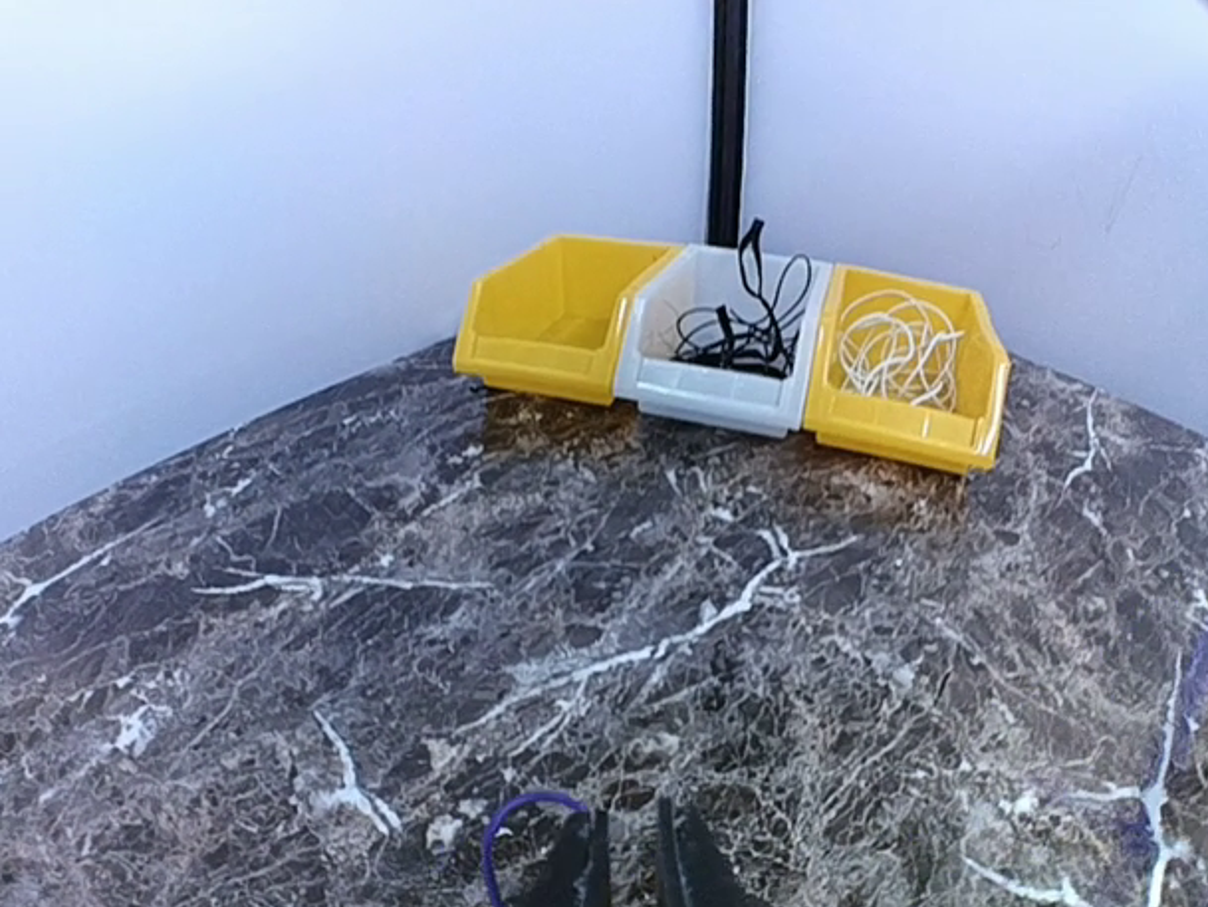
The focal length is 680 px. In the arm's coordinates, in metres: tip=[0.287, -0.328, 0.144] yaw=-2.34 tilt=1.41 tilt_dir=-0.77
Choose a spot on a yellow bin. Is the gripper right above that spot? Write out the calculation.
Yellow bin: at (945, 441)
Going straight down, the gripper lands: below the picture
Offset right in the picture ≈ 0.188 m
Offset up in the picture ≈ 0.273 m
Picture right, in the arm's axes = (cos(yaw), sin(yaw)) = (cos(-2.34), sin(-2.34)) = (-0.696, -0.718)
Picture up, in the arm's axes = (-sin(yaw), cos(yaw)) = (0.718, -0.696)
Move = offset right × picture right + offset up × picture up = 0.188 × (-0.696, -0.718) + 0.273 × (0.718, -0.696) = (0.065, -0.325) m
New position = tip + move = (0.287, -0.328) + (0.065, -0.325) = (0.352, -0.653) m
Distance to move = √(0.065² + (-0.325)²) = 0.331 m
Lined up (within 0.02 m)? 0.331 ≥ 0.02, so no
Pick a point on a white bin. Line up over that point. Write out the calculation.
White bin: at (681, 391)
Going straight down, the gripper lands: below the picture
Offset right in the picture ≈ 0.034 m
Offset up in the picture ≈ 0.331 m
Picture right, in the arm's axes = (cos(yaw), sin(yaw)) = (cos(-2.34), sin(-2.34)) = (-0.696, -0.718)
Picture up, in the arm's axes = (-sin(yaw), cos(yaw)) = (0.718, -0.696)
Move = offset right × picture right + offset up × picture up = 0.034 × (-0.696, -0.718) + 0.331 × (0.718, -0.696) = (0.214, -0.255) m
New position = tip + move = (0.287, -0.328) + (0.214, -0.255) = (0.501, -0.583) m
Distance to move = √(0.214² + (-0.255)²) = 0.333 m
Lined up already (within 0.02 m)? 0.333 ≥ 0.02, so no
